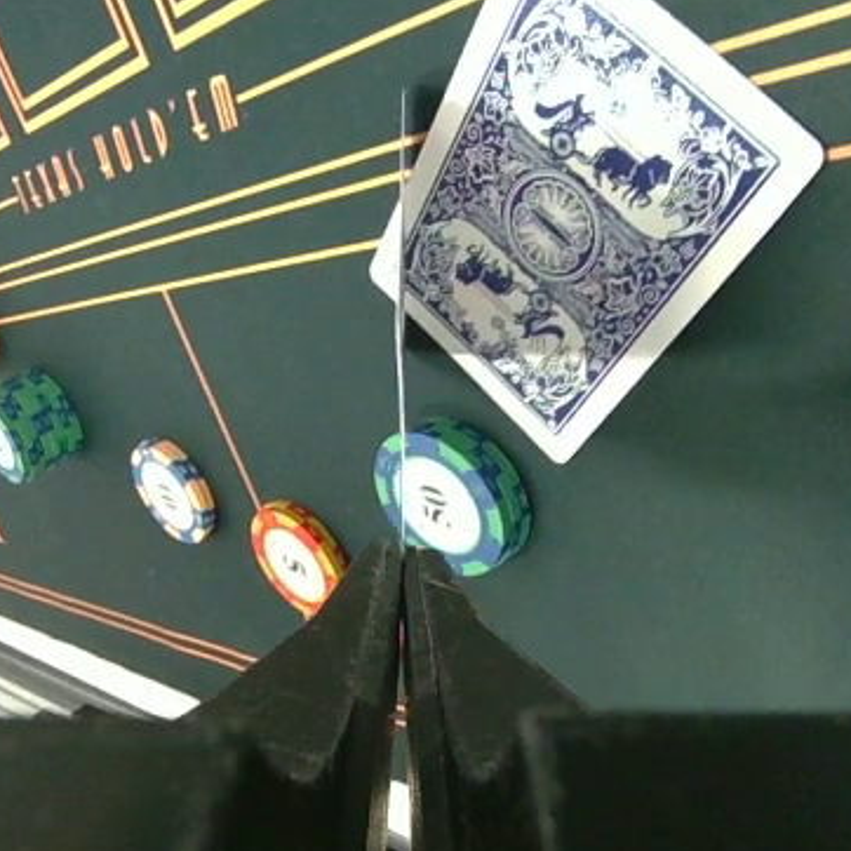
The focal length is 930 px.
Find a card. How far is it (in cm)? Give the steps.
Position in the image: (600, 175)
Edges: (445, 95), (698, 310)
Size in pixels = √((698 − 445)² + (310 − 95)²) = 332 px
True size ≈ 6.3 cm
Depth = focal length × true size / size in pixels = 930 × 6.3 / 332 = 17.6 cm
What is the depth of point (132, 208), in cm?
26.8
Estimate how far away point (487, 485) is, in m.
0.209
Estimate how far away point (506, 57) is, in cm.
16.4
